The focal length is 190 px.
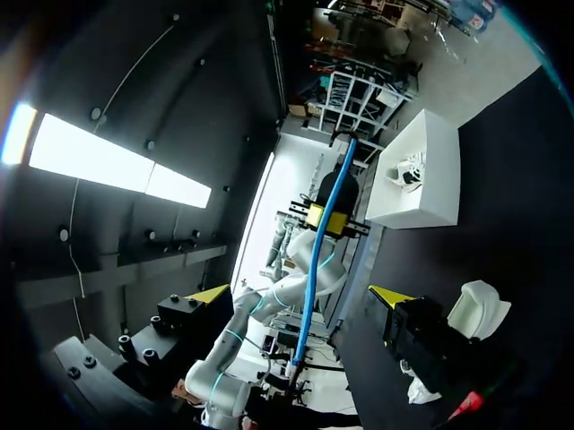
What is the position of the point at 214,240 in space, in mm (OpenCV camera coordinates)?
(-2362, 554, 4807)

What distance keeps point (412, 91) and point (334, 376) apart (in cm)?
462.4

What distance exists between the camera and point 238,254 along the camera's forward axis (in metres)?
4.725

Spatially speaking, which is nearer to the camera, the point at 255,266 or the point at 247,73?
the point at 247,73

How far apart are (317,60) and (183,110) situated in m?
2.287

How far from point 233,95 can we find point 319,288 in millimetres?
4114

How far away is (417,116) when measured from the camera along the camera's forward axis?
1.365ft

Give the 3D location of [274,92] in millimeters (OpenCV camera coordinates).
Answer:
(-616, -3090, 3767)

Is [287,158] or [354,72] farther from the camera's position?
[287,158]

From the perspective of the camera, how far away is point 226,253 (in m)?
4.848

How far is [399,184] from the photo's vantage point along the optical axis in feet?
2.178

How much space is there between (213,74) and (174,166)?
172.4cm

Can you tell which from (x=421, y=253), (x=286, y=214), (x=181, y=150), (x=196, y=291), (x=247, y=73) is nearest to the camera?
(x=421, y=253)

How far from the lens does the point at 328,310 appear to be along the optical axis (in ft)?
4.301

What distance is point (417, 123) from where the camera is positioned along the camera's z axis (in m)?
0.440

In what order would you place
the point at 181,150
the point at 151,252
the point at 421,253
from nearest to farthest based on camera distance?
the point at 421,253 → the point at 151,252 → the point at 181,150

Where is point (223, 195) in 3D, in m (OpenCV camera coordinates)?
(-2.012, -0.650, 4.637)

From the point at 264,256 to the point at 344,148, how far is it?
3315 millimetres

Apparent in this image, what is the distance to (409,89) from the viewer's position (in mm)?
2080

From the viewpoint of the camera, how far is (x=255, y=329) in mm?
4743

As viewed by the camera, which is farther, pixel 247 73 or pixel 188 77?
pixel 247 73

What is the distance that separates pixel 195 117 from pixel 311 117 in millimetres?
3233

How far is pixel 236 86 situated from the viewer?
301.9 cm
